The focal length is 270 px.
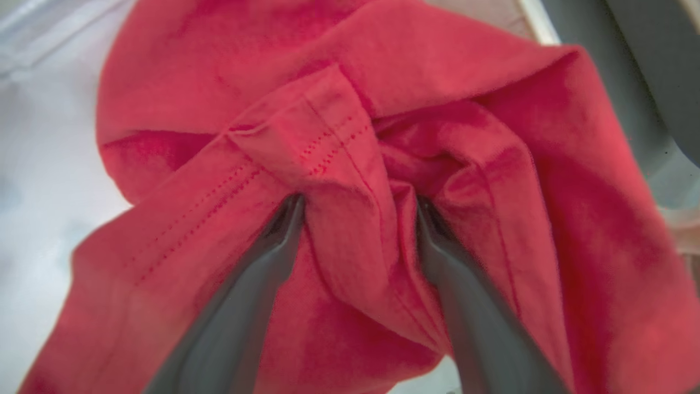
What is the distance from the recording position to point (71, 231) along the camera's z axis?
110 millimetres

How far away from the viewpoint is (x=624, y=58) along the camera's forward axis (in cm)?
23.8

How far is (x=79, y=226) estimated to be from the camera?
0.111m

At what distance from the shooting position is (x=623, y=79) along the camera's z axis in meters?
0.246

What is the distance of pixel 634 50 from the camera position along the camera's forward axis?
0.217 meters

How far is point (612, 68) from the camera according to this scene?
9.61 inches

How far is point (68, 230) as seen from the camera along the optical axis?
109mm

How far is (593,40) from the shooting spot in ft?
0.782
